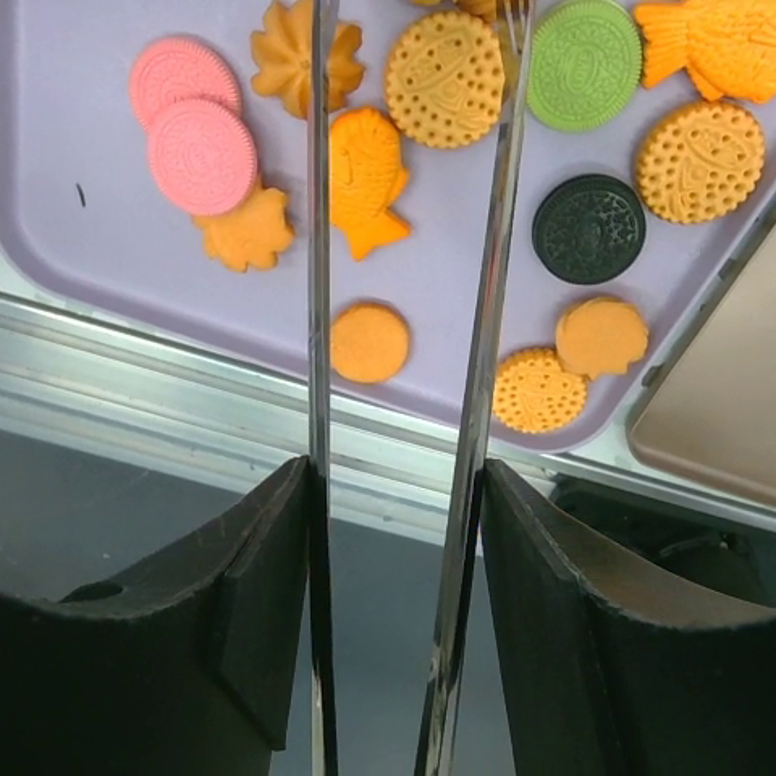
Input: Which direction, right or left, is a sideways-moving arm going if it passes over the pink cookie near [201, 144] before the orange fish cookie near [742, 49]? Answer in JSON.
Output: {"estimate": "right"}
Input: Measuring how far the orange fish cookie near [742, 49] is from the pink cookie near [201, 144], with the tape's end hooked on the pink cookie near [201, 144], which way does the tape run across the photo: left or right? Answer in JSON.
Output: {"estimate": "right"}
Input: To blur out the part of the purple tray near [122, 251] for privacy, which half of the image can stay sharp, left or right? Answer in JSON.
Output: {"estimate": "right"}
